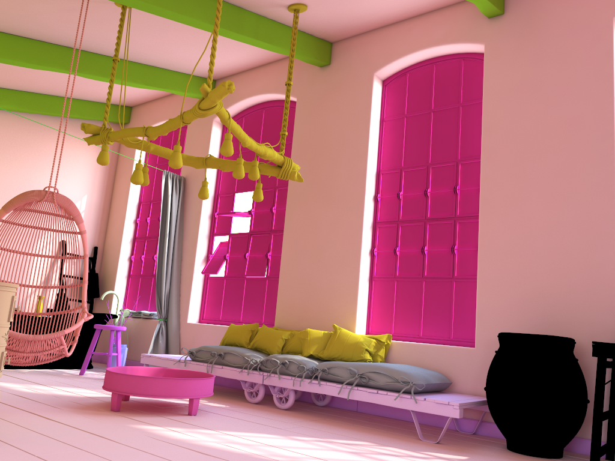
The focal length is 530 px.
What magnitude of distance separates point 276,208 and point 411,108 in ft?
6.74

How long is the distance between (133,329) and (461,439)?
5098 millimetres

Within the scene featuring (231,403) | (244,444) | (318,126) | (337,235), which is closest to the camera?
(244,444)

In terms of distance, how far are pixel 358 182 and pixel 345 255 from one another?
797 millimetres

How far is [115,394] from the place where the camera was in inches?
158

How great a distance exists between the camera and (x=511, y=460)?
3.50 meters

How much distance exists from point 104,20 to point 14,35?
3.35 feet

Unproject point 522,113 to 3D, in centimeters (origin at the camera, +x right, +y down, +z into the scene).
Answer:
(193, -111, 478)

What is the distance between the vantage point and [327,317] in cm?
563

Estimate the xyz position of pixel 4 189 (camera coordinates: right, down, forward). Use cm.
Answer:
(-419, -65, 736)

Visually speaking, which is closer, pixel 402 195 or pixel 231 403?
pixel 231 403

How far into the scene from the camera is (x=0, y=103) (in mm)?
7206

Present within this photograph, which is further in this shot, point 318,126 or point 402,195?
point 318,126

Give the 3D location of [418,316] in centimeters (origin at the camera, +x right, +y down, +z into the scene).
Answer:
(109, 79, 524)

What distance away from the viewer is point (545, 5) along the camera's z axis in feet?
15.9

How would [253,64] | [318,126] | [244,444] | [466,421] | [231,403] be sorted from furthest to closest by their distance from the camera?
[253,64] → [318,126] → [231,403] → [466,421] → [244,444]

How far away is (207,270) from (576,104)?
469 centimetres

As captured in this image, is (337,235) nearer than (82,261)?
Yes

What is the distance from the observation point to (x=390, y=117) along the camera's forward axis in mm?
5893

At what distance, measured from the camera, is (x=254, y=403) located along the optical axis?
5.06 metres

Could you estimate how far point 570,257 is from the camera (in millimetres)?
4303

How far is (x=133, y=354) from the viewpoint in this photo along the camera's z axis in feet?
24.7

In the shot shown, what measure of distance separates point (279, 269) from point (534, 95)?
11.0ft
